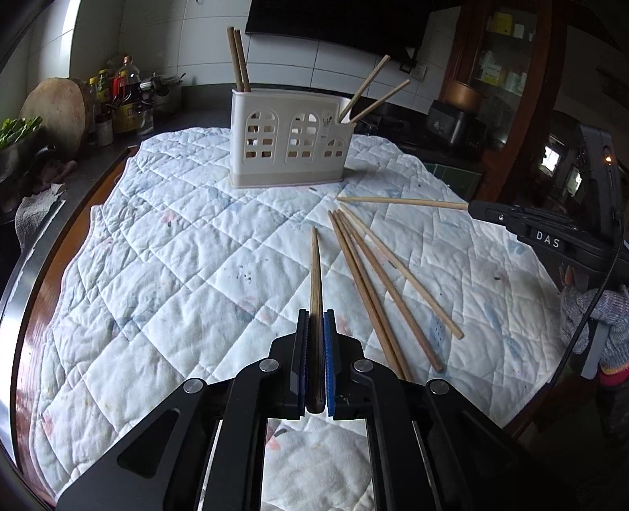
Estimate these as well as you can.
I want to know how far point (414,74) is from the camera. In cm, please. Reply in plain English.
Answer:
About 106.8 centimetres from the camera.
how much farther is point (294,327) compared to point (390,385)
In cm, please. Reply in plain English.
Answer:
I'd say 13.5 centimetres.
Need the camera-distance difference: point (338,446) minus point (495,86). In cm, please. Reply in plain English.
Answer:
Depth difference is -72.4 centimetres.
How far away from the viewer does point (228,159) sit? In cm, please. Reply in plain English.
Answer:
Roughly 42.6 centimetres from the viewpoint.
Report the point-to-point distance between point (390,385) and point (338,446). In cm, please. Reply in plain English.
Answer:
I get 11.3 centimetres.
